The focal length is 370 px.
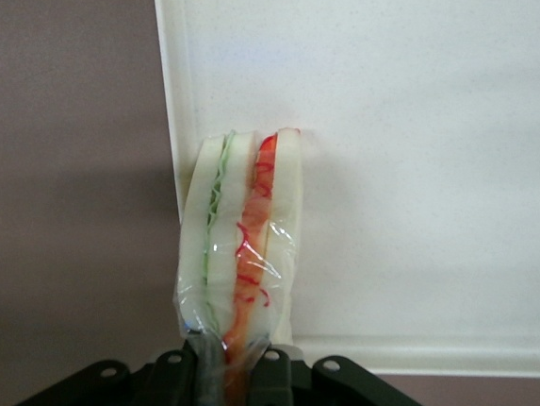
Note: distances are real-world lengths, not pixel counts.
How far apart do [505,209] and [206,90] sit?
16.9cm

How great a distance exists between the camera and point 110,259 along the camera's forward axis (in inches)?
8.84

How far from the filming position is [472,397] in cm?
22.7

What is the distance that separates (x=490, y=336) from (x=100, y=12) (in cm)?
28.0

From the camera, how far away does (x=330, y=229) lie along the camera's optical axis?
0.20 m

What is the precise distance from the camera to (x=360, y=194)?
0.20m

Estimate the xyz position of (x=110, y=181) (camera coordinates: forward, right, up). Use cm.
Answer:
(21.1, -9.1, 1.2)

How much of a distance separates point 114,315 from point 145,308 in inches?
0.89

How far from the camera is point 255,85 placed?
0.19 meters

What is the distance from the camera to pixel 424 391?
0.752ft

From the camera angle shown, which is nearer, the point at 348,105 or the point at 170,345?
the point at 348,105

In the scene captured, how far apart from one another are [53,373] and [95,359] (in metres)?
0.04

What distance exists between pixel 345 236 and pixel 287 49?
10.3 centimetres

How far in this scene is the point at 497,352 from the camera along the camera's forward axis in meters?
0.21

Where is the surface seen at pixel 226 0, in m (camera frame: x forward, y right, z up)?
(0.177, -0.021, 0.097)

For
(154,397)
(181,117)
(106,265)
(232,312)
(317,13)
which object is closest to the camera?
(154,397)

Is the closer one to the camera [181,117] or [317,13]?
[317,13]

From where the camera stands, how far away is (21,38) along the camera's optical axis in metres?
0.19

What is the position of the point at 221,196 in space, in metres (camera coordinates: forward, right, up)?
(0.156, -0.020, 0.003)

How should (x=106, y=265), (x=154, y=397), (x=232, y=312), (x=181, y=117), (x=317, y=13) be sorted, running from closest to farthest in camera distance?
1. (x=154, y=397)
2. (x=232, y=312)
3. (x=317, y=13)
4. (x=181, y=117)
5. (x=106, y=265)

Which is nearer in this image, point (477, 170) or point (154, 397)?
point (154, 397)

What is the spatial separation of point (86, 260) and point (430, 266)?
20.5 centimetres

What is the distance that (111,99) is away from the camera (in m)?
0.20
